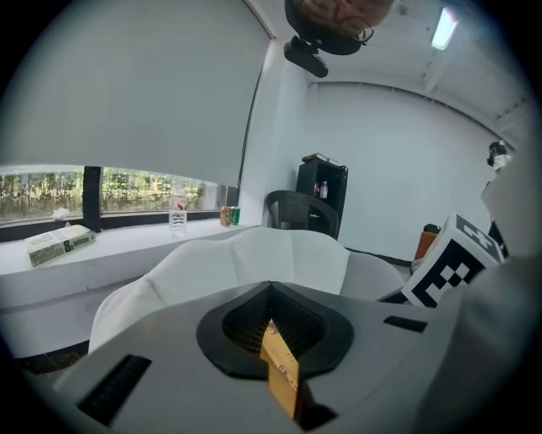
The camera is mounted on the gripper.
Please tell me the depth of the black chair as seen from the camera. -> ~108.1cm
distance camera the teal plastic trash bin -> not visible
Give an estimate of the distance between the spot at (215, 257) and the spot at (259, 147). -> ~91.3cm
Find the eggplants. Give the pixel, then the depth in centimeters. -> not visible
